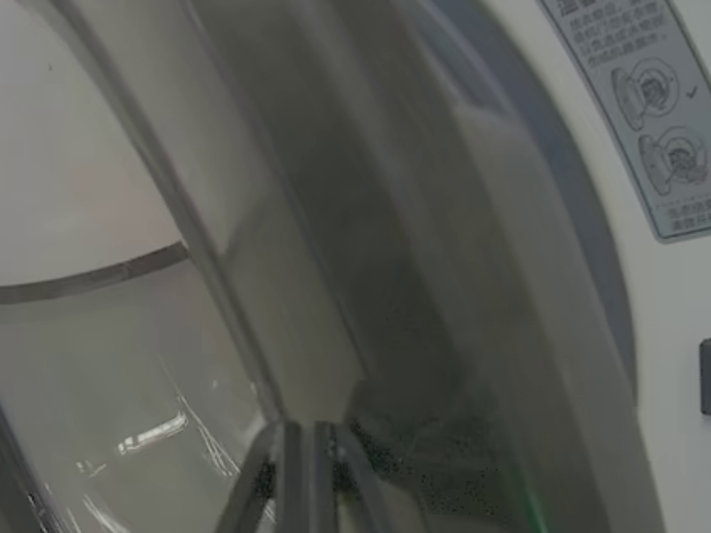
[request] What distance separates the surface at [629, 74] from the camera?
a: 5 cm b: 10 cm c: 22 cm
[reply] c
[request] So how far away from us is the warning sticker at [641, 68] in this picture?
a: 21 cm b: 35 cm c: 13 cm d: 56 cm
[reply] a
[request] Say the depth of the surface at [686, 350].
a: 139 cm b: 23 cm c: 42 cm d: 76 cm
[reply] b
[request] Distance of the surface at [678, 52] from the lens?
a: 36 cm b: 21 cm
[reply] b
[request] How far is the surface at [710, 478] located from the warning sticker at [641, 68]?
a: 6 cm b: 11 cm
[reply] b
